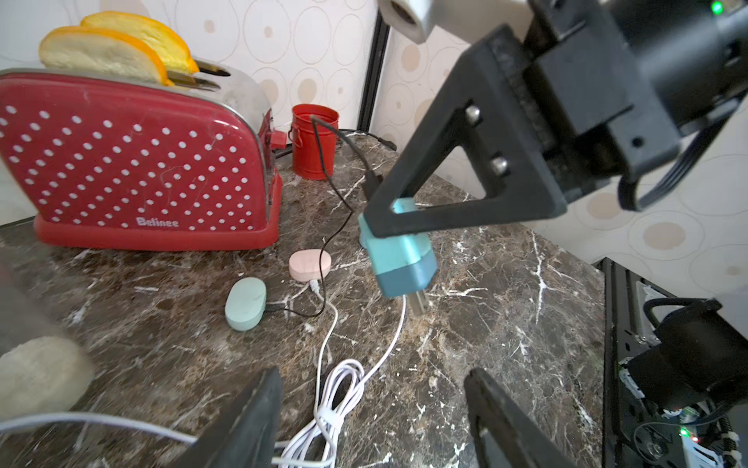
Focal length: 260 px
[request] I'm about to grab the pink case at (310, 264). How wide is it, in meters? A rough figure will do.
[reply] 0.06 meters
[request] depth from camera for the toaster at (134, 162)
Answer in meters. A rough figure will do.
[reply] 0.28 meters
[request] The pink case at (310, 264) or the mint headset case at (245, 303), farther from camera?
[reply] the pink case
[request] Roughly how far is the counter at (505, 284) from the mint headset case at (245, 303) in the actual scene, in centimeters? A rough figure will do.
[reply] 42 centimeters
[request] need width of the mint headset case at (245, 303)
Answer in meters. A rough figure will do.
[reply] 0.04 meters
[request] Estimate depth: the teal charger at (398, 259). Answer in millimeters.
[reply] 132 millimeters
